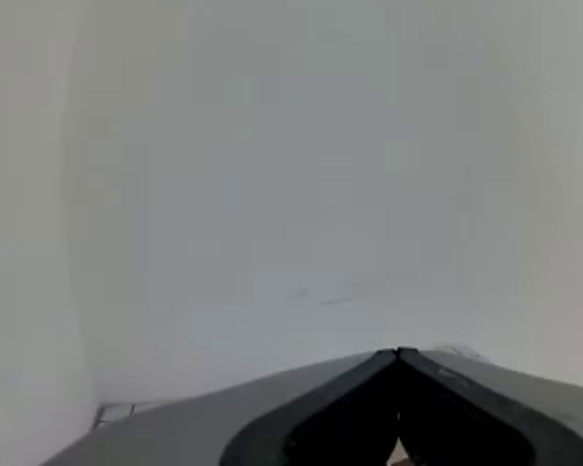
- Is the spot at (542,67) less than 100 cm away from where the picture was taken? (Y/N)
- Y.
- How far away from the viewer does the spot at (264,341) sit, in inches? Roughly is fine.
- 19 in.
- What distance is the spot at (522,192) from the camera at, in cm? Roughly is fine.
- 53 cm.
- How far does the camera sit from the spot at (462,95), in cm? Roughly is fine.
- 48 cm.
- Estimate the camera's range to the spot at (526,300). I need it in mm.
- 571 mm.
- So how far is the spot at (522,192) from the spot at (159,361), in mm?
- 728 mm.
